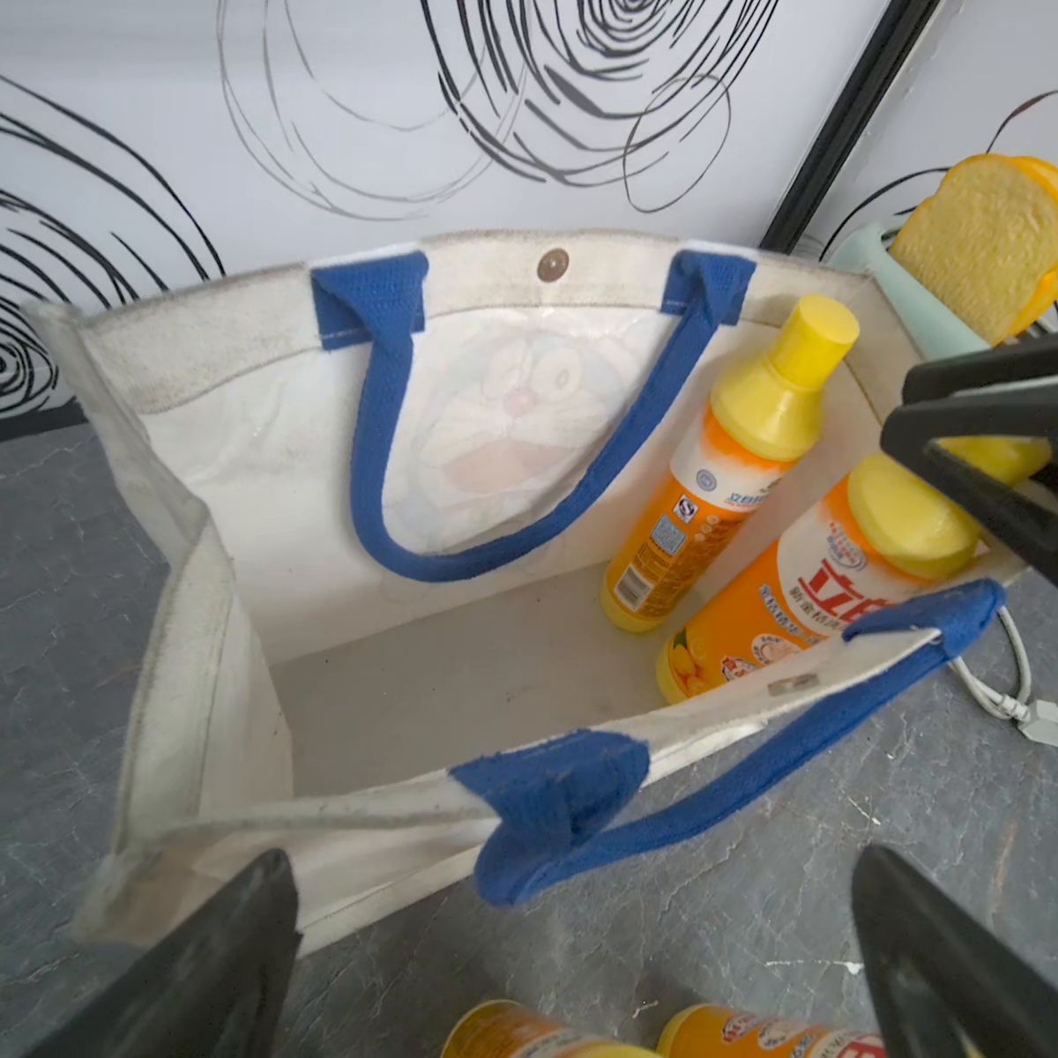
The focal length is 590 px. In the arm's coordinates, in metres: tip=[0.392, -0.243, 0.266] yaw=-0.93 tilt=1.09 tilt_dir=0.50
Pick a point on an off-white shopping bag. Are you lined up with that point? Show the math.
Off-white shopping bag: pixel (210, 429)
Going straight down, the gripper lands at: (434, 938)
Offset right in the image ≈ -0.101 m
Offset up in the image ≈ 0.116 m
Image right, in the arm's axes = (cos(yaw), sin(yaw)) = (cos(-0.93), sin(-0.93)) = (0.598, -0.802)
Image up, in the arm's axes = (-sin(yaw), cos(yaw)) = (0.802, 0.598)
Move = offset right × image right + offset up × image up = -0.101 × (0.598, -0.802) + 0.116 × (0.802, 0.598) = (0.033, 0.150) m
New position = tip + move = (0.392, -0.243) + (0.033, 0.150) = (0.425, -0.093) m
Distance to move = √(0.033² + 0.150²) = 0.154 m
Lined up (within 0.02 m)? 0.154 ≥ 0.02, so no
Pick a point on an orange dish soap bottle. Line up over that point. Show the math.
Orange dish soap bottle: pixel (787, 606)
Going straight down, the gripper lands at: (434, 938)
Offset right in the image ≈ 0.132 m
Offset up in the image ≈ 0.117 m
Image right, in the arm's axes = (cos(yaw), sin(yaw)) = (cos(-0.93), sin(-0.93)) = (0.598, -0.802)
Image up, in the arm's axes = (-sin(yaw), cos(yaw)) = (0.802, 0.598)
Move = offset right × image right + offset up × image up = 0.132 × (0.598, -0.802) + 0.117 × (0.802, 0.598) = (0.173, -0.036) m
New position = tip + move = (0.392, -0.243) + (0.173, -0.036) = (0.565, -0.279) m
Distance to move = √(0.173² + (-0.036)²) = 0.177 m
Lined up before moving (within 0.02 m)? 0.177 ≥ 0.02, so no
